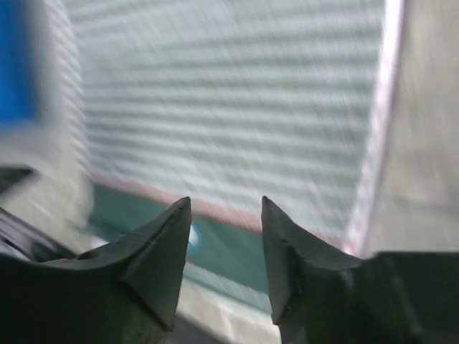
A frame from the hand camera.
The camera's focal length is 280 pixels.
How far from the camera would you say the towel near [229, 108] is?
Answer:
24.2 cm
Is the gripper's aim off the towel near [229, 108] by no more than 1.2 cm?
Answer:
No
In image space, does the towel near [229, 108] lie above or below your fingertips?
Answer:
Above
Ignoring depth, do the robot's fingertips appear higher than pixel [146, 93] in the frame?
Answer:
No
